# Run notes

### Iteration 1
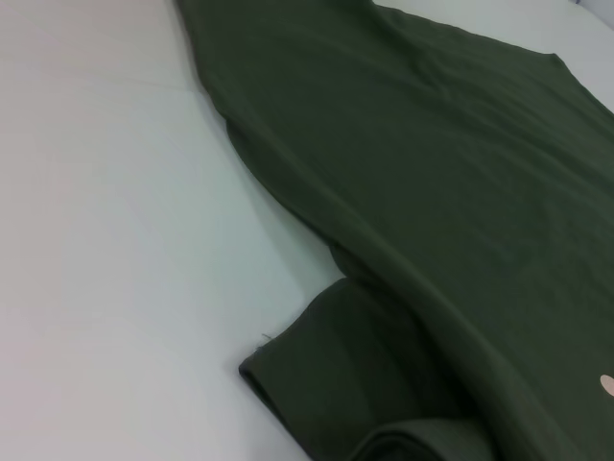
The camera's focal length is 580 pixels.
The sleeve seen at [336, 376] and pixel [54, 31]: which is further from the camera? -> pixel [54, 31]
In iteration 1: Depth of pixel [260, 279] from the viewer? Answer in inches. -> 10.7 inches

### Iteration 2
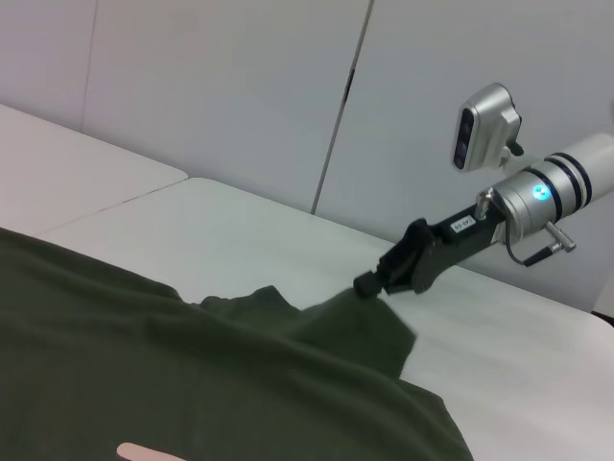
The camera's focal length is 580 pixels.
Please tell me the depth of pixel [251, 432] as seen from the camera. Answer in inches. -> 14.6 inches
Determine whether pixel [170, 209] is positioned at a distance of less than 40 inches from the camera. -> yes
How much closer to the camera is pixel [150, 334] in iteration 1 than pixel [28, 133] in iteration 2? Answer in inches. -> 23.5 inches
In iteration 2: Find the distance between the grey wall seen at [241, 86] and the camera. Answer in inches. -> 32.2 inches
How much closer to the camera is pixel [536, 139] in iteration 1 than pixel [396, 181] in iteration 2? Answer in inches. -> 10.7 inches
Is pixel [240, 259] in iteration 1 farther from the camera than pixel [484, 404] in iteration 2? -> no
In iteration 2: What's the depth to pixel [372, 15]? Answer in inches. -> 29.3 inches
